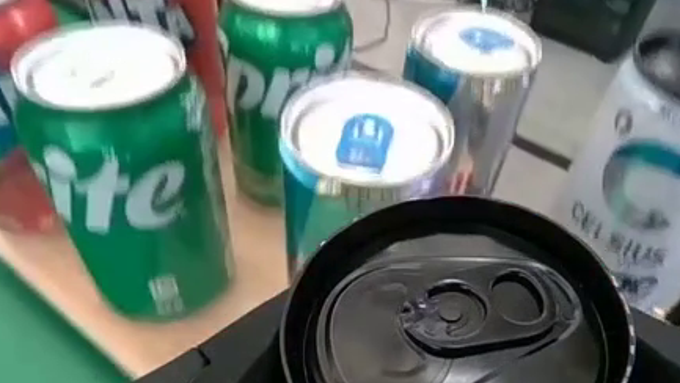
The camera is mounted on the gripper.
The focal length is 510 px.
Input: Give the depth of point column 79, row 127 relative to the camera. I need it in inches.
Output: 6.8 in
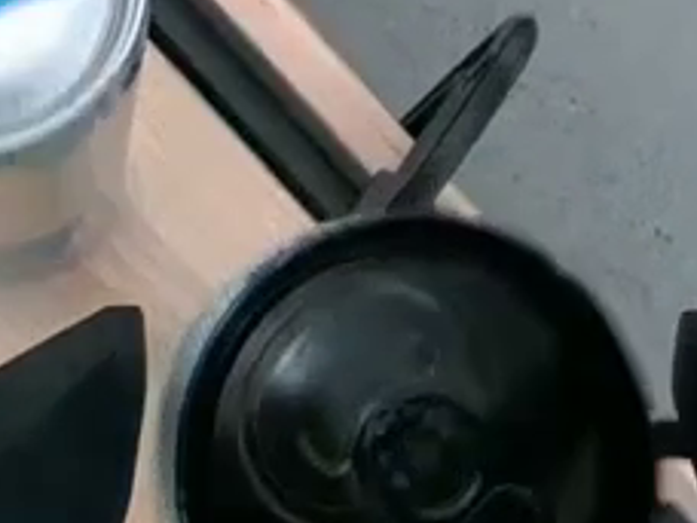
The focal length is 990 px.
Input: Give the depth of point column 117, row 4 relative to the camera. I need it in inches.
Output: 5.0 in
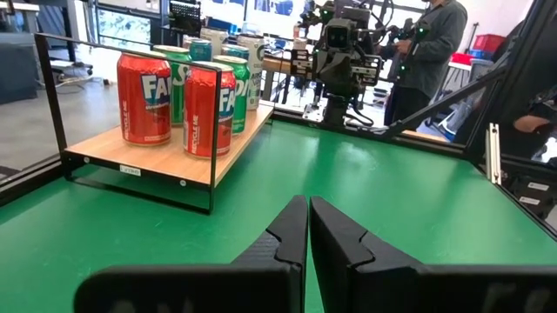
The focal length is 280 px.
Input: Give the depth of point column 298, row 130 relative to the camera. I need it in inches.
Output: 27.8 in
